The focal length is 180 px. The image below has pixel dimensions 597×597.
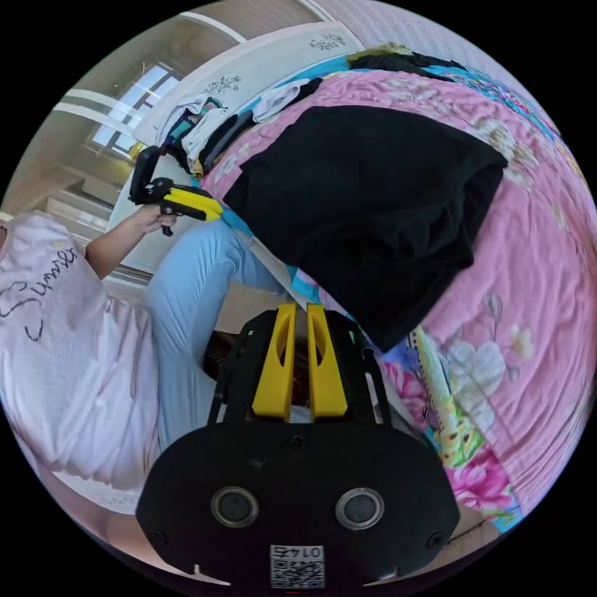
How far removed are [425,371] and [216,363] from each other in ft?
1.30

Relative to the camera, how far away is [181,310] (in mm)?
347

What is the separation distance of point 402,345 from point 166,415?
342mm

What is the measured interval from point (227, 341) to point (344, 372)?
0.43 m

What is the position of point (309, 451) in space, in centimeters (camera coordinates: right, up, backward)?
(0.3, -4.3, -4.1)

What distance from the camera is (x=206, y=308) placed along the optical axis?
1.295 ft

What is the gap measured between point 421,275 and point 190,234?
1.889ft

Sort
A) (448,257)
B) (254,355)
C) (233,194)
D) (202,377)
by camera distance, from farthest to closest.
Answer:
(233,194) → (202,377) → (448,257) → (254,355)

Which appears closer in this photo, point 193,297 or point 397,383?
point 397,383

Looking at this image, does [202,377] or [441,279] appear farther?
[202,377]

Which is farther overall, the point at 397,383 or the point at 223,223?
the point at 223,223

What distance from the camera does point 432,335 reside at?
154 mm

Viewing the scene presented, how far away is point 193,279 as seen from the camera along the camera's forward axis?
39.2 cm

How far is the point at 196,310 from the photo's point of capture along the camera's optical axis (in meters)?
0.37

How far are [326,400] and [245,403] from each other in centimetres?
3.1

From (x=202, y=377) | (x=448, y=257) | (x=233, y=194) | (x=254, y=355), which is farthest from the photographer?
(x=233, y=194)

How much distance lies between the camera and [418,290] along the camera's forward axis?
0.514 ft

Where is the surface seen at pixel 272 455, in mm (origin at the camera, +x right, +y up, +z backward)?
(-8, -44, -40)

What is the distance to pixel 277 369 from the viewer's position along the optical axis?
75 millimetres

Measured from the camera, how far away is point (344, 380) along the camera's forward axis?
0.226 feet

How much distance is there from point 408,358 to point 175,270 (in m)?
0.52

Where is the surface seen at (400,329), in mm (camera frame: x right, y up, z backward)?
(106, -27, -166)

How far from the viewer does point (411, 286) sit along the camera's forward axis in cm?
16.2
